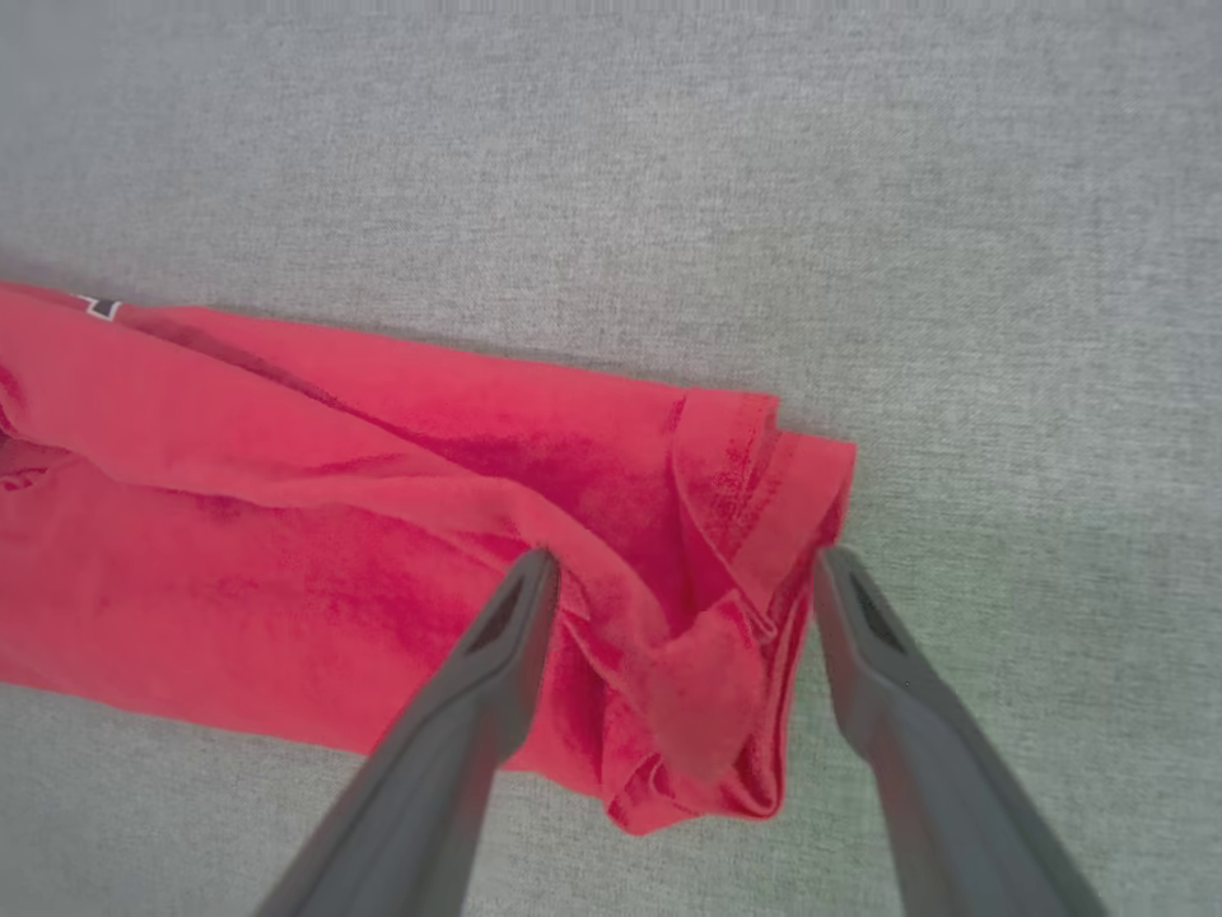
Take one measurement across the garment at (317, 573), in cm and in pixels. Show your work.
Physical size ≈ 10.6 cm
Endpoints: (289, 739), (359, 332)
Size in pixels = sqrt((359 - 289)^2 + (739 - 332)^2) = 413 px
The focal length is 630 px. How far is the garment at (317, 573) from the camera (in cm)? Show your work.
Depth = focal length * physical size / size in pixels = 630 * 10.6 / 413 = 16.2 cm
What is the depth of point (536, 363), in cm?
15.5
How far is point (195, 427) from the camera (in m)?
0.159
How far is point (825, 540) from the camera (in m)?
0.134
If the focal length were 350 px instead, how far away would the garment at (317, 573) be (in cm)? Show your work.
Depth = focal length * physical size / size in pixels = 350 * 10.6 / 413 = 9.0 cm
